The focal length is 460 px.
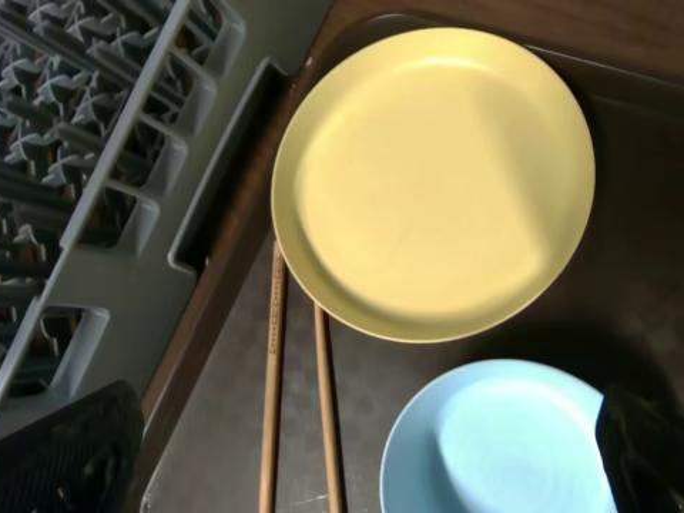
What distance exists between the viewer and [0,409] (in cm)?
25.1

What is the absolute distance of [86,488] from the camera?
0.265ft

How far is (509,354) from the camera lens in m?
0.249

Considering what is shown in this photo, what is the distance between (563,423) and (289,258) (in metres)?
0.174

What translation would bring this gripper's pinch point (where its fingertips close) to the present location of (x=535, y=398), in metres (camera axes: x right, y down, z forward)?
(0.093, 0.037, 0.134)

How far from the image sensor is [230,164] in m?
0.315

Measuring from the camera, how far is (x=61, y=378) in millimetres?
278

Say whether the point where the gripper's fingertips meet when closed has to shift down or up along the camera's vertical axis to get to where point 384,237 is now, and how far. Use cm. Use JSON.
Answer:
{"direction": "up", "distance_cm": 4.6}

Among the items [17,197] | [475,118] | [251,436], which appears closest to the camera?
[475,118]

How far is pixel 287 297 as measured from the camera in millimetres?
302

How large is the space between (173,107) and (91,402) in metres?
0.216

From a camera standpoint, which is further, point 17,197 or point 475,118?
point 17,197

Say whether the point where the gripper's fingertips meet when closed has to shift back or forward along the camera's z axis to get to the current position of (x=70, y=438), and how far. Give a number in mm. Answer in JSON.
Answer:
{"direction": "back", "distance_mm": 18}

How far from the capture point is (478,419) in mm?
239

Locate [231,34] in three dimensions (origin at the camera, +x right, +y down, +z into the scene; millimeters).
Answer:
(-65, -130, 274)

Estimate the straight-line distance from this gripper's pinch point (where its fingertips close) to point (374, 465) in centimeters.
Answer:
19.2

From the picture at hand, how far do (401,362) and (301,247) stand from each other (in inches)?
3.65

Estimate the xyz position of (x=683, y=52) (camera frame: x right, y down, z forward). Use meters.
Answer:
(0.186, -0.112, 0.241)

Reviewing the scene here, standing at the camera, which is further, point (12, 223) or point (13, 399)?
point (12, 223)

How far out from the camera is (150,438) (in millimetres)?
322

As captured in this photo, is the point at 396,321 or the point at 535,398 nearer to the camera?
the point at 535,398

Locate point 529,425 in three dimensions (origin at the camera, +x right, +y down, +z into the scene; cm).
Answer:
(9.5, 8.6, 23.0)

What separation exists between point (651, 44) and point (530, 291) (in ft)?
0.510

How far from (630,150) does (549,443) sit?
16.2cm

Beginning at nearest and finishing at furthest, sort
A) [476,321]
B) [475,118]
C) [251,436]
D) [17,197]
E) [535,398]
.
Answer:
[535,398], [476,321], [475,118], [251,436], [17,197]

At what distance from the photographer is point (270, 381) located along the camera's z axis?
29.5cm

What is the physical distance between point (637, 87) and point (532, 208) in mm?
89
